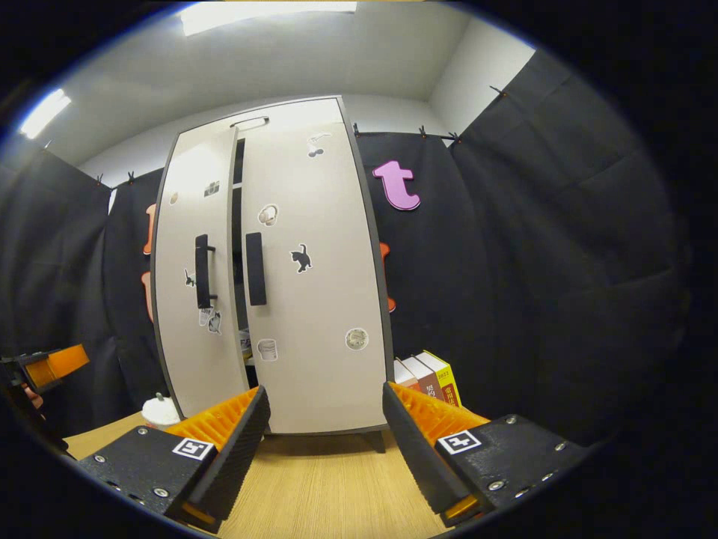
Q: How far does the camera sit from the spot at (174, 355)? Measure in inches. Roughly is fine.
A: 16 in
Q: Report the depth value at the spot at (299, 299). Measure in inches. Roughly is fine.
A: 18 in
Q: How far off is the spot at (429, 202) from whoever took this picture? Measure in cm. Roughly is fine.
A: 102 cm
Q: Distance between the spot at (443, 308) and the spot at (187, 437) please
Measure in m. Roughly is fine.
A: 0.98 m
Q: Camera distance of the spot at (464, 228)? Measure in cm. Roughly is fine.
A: 101 cm
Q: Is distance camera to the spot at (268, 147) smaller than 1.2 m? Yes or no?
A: yes
